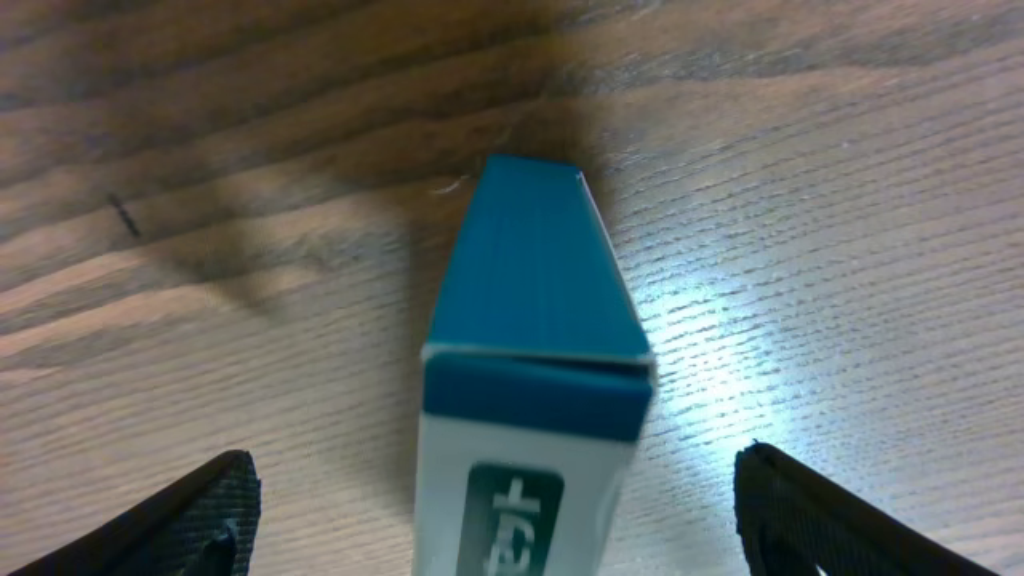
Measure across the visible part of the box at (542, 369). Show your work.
True size: about 2.0 cm
Edge pixels: (424, 363), (654, 375)
Size in the image = sqrt((654 - 424)^2 + (375 - 363)^2) = 230 px
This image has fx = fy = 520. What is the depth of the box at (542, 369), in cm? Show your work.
Distance from the camera = focal length * true size / size in the image = 520 * 2.0 / 230 = 4.5 cm
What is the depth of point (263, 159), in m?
0.11
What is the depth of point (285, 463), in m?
0.15
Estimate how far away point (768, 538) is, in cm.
8.3
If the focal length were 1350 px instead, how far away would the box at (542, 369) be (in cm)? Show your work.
Distance from the camera = focal length * true size / size in the image = 1350 * 2.0 / 230 = 11.7 cm
